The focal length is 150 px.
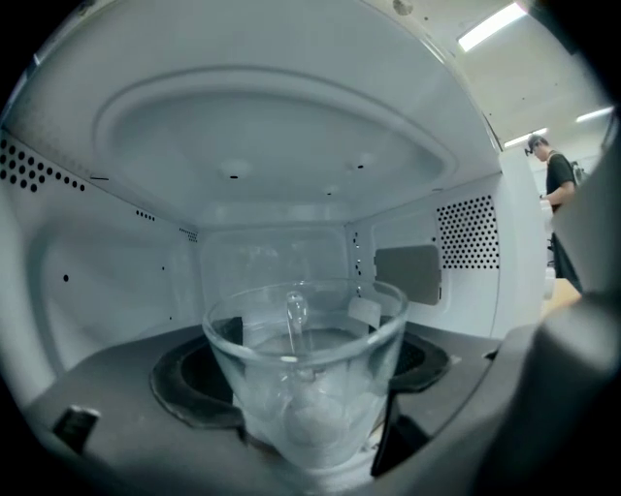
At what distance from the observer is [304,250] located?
0.273m

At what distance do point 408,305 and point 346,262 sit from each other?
145mm

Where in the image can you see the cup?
(306, 373)

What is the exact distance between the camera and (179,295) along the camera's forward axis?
0.529 ft

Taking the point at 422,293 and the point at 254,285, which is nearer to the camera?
the point at 422,293

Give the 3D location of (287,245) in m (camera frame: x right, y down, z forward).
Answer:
(-0.041, -0.004, 0.264)

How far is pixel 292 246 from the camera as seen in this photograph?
0.267m

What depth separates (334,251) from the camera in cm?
28.7

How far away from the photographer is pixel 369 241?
24.2cm

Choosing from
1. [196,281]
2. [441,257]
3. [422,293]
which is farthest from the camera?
[196,281]

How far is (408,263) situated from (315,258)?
0.162 m

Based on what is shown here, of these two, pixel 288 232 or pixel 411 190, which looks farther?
pixel 288 232

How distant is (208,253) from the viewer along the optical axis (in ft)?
0.711

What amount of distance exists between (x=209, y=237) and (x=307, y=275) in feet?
0.618

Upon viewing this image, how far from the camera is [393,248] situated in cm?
19.3

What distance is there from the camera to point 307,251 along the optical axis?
0.275 m

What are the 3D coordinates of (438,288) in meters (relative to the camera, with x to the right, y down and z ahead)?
(0.144, 0.046, 0.130)
